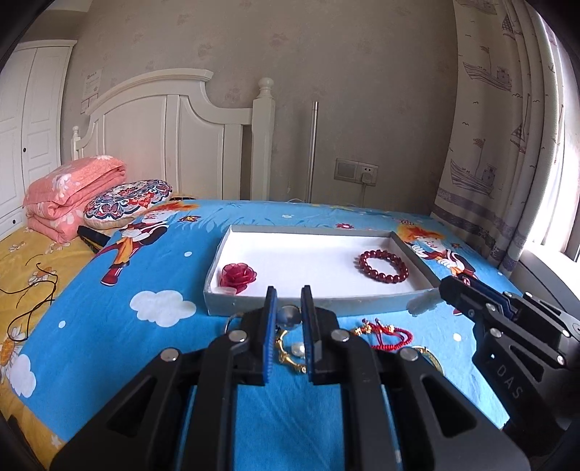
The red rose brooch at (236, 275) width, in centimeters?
3.6 cm
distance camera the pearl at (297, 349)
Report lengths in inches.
7.3 in
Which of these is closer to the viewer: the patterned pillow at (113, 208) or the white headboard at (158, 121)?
the patterned pillow
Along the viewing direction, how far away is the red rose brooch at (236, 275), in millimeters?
254 mm
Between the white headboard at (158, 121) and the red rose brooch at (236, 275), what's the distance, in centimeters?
101.0 cm
